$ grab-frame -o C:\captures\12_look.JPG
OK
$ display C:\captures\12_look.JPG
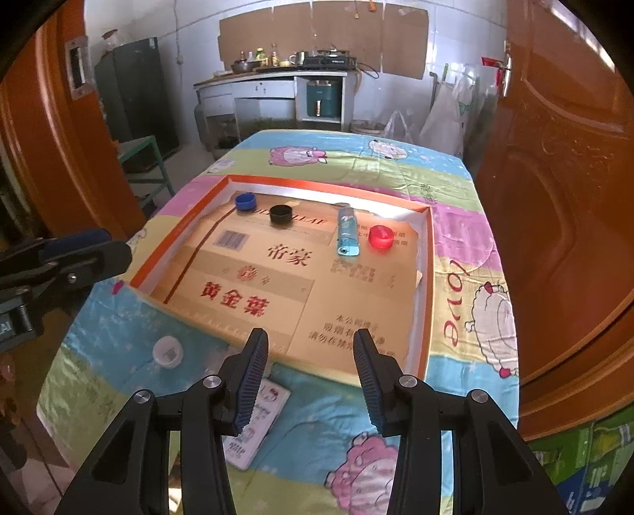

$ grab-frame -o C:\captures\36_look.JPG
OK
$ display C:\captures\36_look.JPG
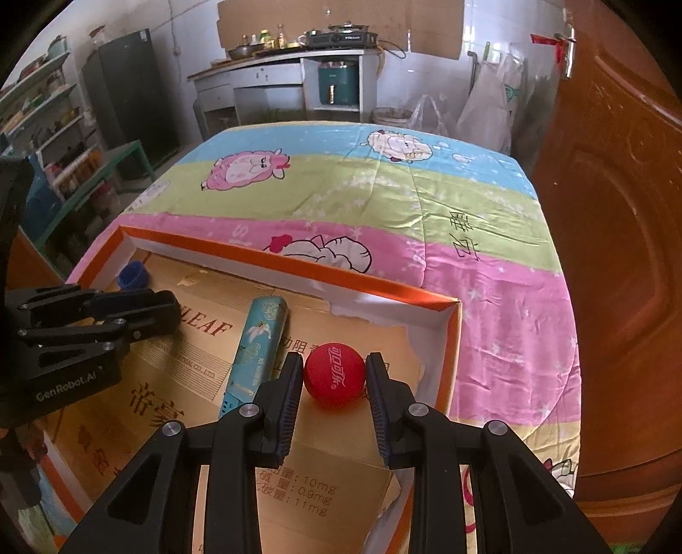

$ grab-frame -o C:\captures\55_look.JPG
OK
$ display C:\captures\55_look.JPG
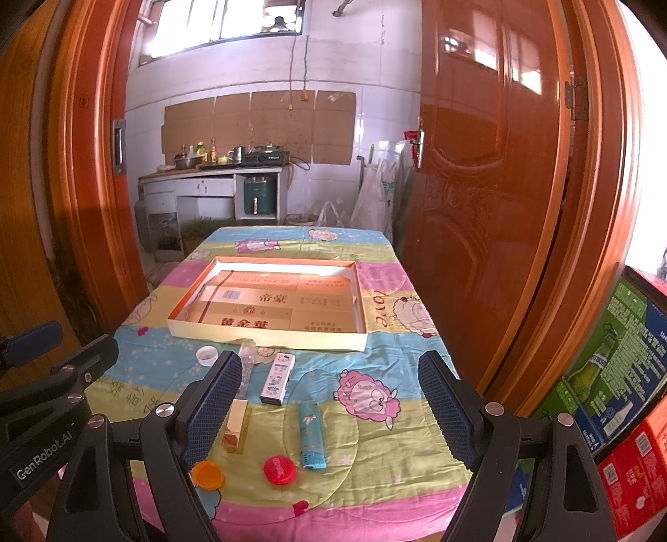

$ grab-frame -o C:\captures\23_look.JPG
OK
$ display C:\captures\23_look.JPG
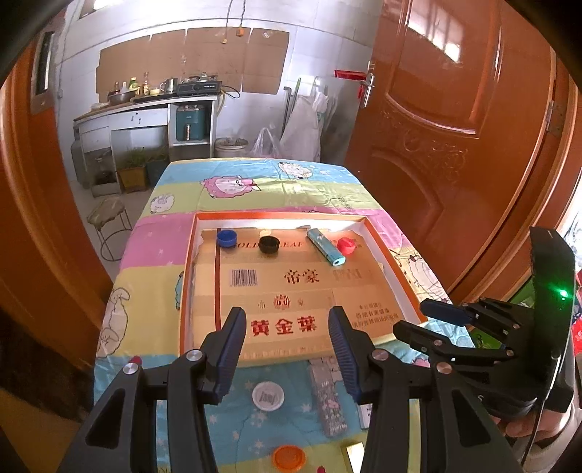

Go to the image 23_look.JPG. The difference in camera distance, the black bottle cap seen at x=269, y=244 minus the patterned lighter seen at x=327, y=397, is 0.15 meters.
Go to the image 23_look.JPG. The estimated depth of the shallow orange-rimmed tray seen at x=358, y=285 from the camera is 0.31 meters.
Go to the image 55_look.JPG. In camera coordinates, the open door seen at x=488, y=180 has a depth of 0.61 meters.
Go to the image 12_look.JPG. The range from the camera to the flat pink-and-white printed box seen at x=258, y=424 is 0.16 meters.
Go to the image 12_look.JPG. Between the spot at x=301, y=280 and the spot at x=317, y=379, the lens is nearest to the spot at x=317, y=379.
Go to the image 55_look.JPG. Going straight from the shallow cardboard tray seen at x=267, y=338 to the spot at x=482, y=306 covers 0.59 meters.
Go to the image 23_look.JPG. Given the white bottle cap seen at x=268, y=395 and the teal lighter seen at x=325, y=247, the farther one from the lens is the teal lighter.
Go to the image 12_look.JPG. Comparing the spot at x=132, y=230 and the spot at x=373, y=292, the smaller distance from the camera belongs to the spot at x=373, y=292.
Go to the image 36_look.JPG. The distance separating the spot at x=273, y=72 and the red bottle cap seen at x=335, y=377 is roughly 1.64 meters.
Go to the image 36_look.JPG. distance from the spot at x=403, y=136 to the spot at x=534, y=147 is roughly 1.07 meters
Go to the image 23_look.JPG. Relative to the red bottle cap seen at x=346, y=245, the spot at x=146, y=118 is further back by 0.76 meters.
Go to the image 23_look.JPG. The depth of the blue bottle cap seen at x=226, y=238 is 0.32 meters.
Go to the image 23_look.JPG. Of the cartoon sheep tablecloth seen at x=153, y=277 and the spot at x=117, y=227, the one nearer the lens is the cartoon sheep tablecloth seen at x=153, y=277.
